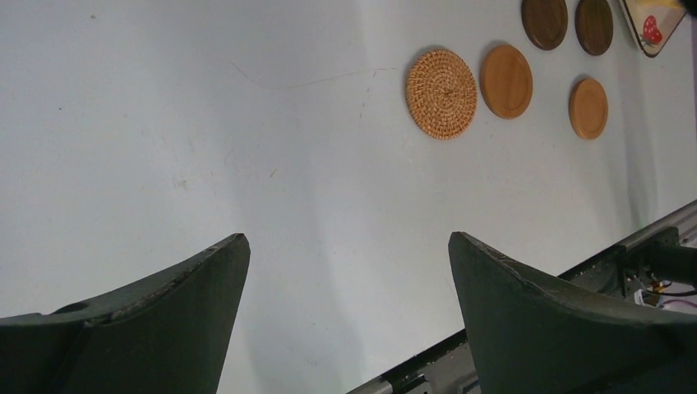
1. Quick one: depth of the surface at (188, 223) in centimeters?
about 27.9 cm
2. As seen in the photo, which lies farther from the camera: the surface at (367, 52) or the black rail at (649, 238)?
the black rail at (649, 238)
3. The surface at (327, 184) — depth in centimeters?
about 33.4 cm
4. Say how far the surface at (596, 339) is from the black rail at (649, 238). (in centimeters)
about 73.7 cm
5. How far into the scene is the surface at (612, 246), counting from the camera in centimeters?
about 58.0 cm
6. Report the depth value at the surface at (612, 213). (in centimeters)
about 57.2 cm
